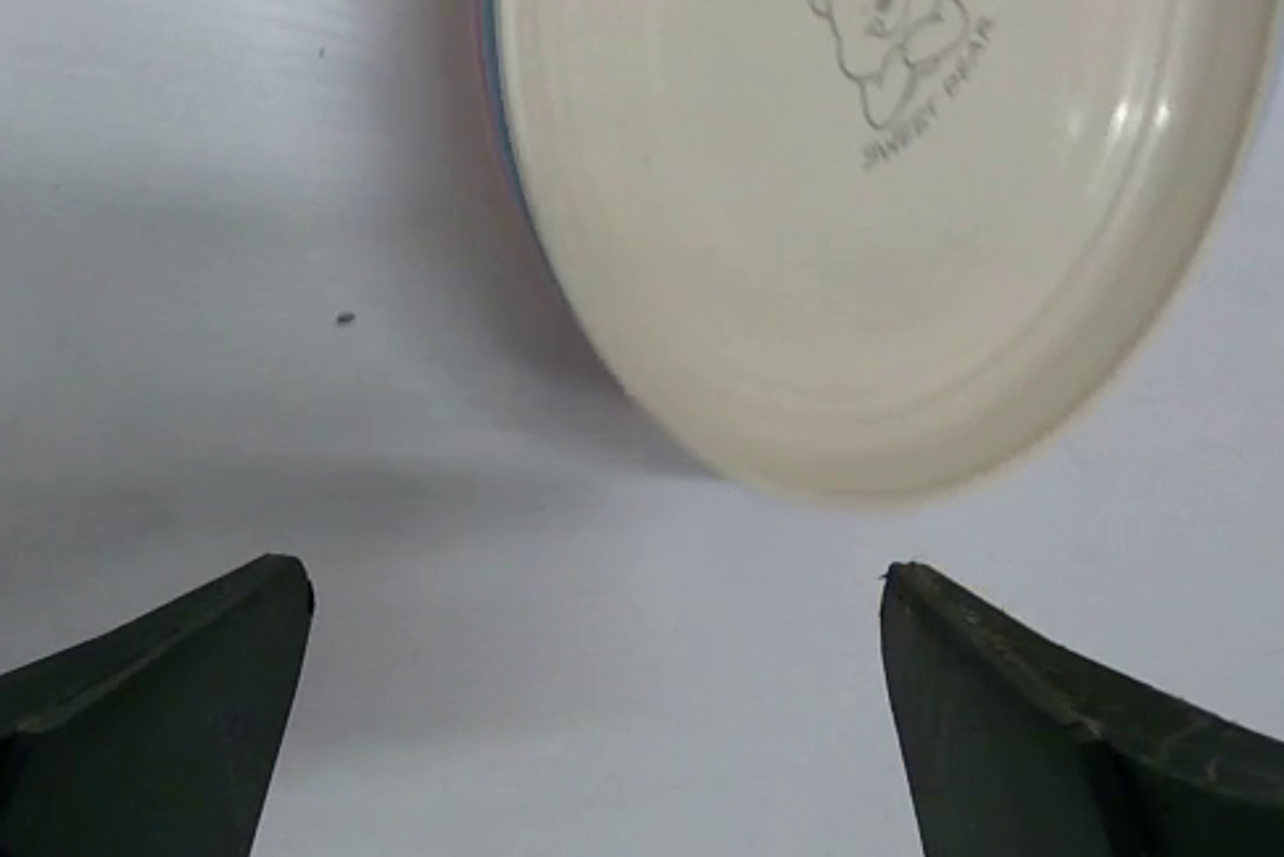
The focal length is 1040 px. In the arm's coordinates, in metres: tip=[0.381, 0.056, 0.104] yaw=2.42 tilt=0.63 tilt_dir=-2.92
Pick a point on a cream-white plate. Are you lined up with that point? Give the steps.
Cream-white plate: at (884, 109)
Spot straight below the gripper: (438, 398)
Error right in the picture ≈ 0.099 m
Error up in the picture ≈ 0.059 m
Picture right, in the arm's axes = (cos(yaw), sin(yaw)) = (cos(2.42), sin(2.42)) = (-0.751, 0.661)
Picture up, in the arm's axes = (-sin(yaw), cos(yaw)) = (-0.661, -0.751)
Move = error right × picture right + error up × picture up = 0.099 × (-0.751, 0.661) + 0.059 × (-0.661, -0.751) = (-0.113, 0.021) m
Goal = tip + move = (0.381, 0.056) + (-0.113, 0.021) = (0.268, 0.077) m
Length of the move = √((-0.113)² + 0.021²) = 0.115 m
Lined up (within 0.02 m)? 0.115 ≥ 0.02, so no
